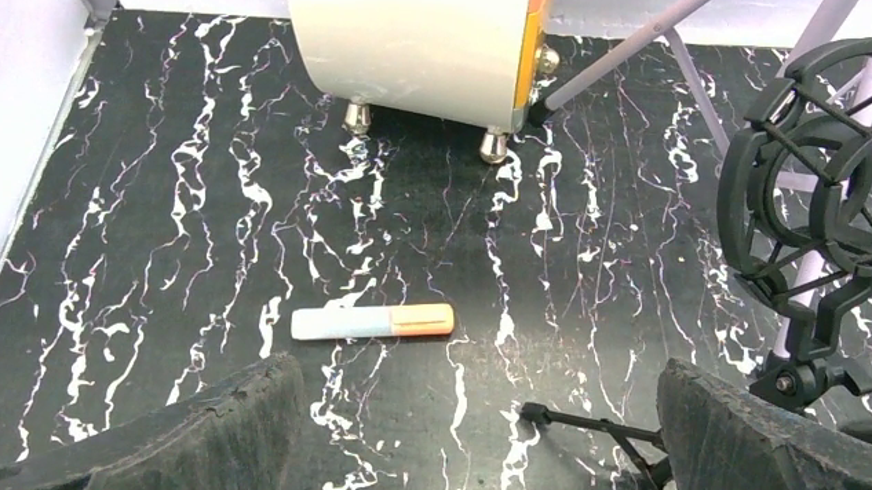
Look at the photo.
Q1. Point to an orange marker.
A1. (x=372, y=322)

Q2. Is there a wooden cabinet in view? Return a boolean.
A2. False

